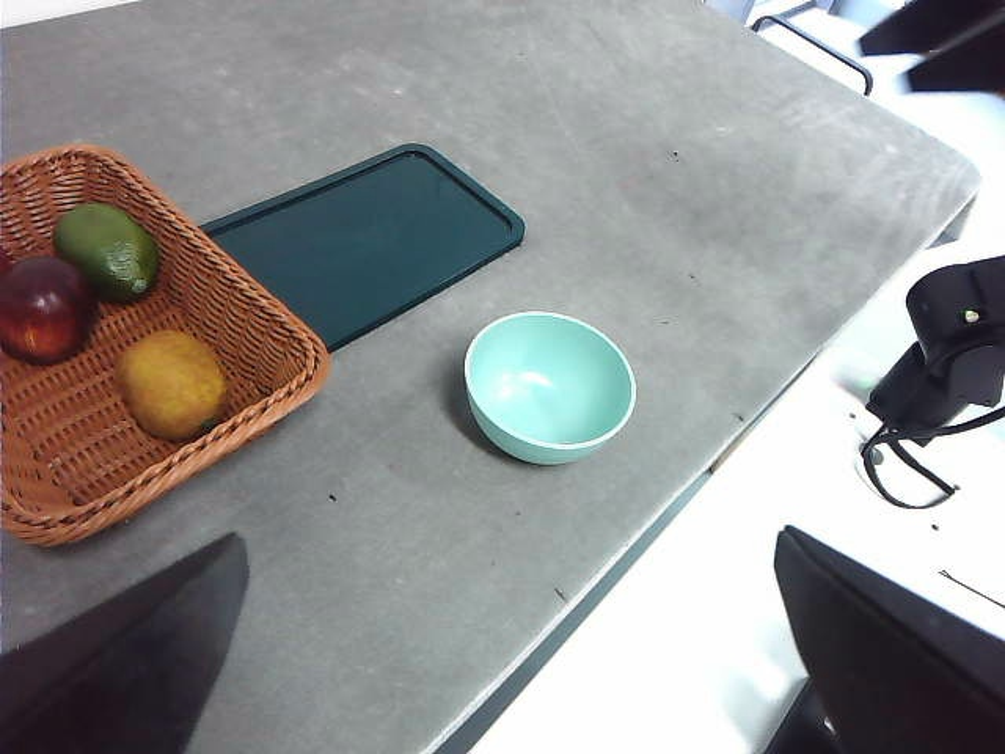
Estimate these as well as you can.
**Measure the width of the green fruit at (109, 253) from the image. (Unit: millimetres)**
49 millimetres

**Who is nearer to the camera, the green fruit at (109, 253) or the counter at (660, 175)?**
The green fruit

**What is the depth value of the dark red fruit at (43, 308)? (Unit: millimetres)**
438 millimetres

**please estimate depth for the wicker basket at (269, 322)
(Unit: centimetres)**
46.5 centimetres

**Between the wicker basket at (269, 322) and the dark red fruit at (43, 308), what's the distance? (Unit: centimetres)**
13.2 centimetres

